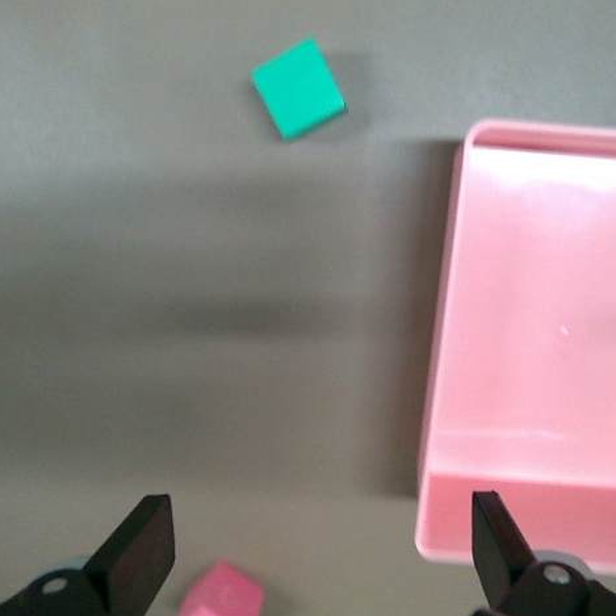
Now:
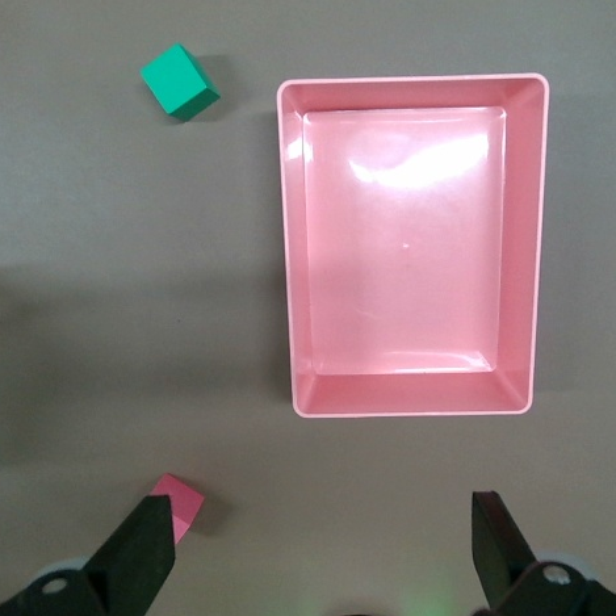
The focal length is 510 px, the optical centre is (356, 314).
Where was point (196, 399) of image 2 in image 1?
[267, 486]
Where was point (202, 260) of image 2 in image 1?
[297, 323]
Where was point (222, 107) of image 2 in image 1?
[350, 125]
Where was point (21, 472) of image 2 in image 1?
[42, 544]
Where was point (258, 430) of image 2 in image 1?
[340, 526]
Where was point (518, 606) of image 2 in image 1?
on the gripper
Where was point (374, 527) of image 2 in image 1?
out of view
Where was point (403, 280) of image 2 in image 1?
[554, 372]
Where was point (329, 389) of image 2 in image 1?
[446, 502]
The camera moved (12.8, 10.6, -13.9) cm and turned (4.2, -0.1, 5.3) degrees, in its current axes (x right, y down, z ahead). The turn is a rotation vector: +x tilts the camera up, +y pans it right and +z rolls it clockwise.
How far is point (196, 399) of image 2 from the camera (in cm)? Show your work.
Match in image 1: (267, 486)
Lens distortion: small
Corrected for the turn = (267, 486) rotated by (-4.2, 0.1, -5.3) degrees = (284, 536)
Shift in y = 536 - 399 = 137 px
Pixels from centre = 536 - 314 = 222 px
Depth = (focal length * move down - pixels from centre * move ahead) / shift = (510 * 10.6 - 222 * (-13.9)) / 137 = (5406 - (-3085.8)) / 137 = 8491.8 / 137 = 62.0 cm
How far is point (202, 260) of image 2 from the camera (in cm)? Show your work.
Match in image 1: (297, 323)
Lens distortion: small
Corrected for the turn = (297, 323) rotated by (-4.2, 0.1, -5.3) degrees = (300, 366)
Shift in y = 366 - 260 = 106 px
Pixels from centre = 366 - 314 = 52 px
Depth = (focal length * move down - pixels from centre * move ahead) / shift = (510 * 10.6 - 52 * (-13.9)) / 106 = (5406 - (-722.8)) / 106 = 6128.8 / 106 = 57.8 cm
